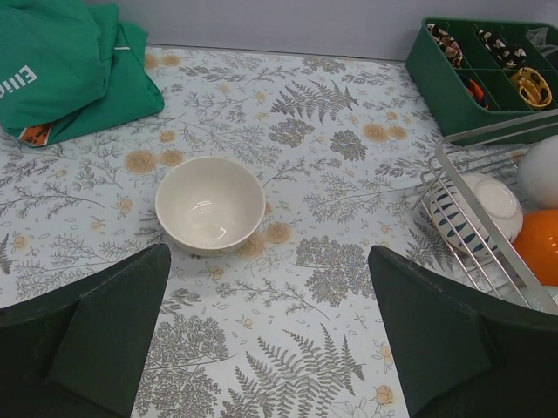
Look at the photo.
* **camera-to-spot at 366,169 distance (cm):** 50.5
* **deeper object, the spot at 252,361 vs the spot at 352,89:** spot at 352,89
* **shallower of the spot at 199,367 and the spot at 440,111:** spot at 199,367
* **the spot at 238,171 depth (cm):** 39.7
* **the spot at 557,131 distance from lens (cm):** 56.9
